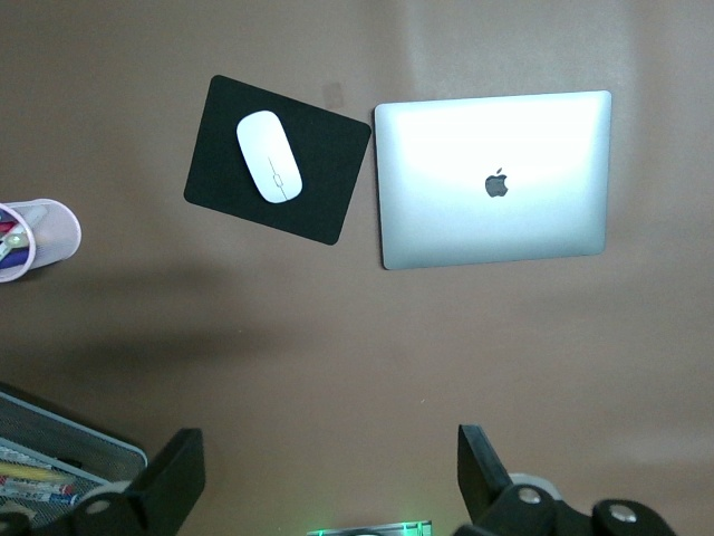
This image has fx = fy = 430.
the silver-grey laptop at (492, 179) actual length - 30 cm.
the silver-grey laptop at (492, 179) width - 21 cm.
